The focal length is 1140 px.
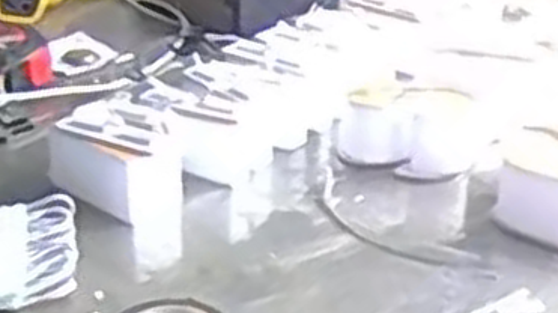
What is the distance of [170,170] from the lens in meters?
0.698

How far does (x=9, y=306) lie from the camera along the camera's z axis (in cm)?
59.5

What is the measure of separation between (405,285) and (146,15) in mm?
584

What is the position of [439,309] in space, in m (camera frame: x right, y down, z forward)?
(0.085, 0.081, 0.611)

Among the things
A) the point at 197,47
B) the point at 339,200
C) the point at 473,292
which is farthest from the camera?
the point at 197,47

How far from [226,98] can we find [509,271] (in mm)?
219

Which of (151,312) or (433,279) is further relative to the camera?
(433,279)

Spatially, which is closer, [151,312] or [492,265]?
[151,312]

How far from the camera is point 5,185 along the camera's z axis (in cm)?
74.5

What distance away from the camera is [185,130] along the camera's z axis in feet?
2.474

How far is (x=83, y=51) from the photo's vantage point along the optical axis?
3.162ft

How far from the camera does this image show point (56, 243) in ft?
2.076

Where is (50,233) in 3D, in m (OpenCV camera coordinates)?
(-0.129, 0.044, 0.642)

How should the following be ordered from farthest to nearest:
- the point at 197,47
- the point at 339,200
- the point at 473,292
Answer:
the point at 197,47, the point at 339,200, the point at 473,292

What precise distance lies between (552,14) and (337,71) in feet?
0.723

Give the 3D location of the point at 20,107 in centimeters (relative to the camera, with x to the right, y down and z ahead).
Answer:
(-19.2, -3.6, 84.0)

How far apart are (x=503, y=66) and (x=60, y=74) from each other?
1.136 feet

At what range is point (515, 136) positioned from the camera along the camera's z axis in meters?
0.827

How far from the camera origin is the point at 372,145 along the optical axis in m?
0.770

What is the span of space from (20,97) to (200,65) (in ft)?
0.463

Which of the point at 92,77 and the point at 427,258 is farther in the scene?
the point at 92,77

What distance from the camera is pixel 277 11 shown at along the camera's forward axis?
98.2 centimetres

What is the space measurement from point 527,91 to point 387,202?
155 mm
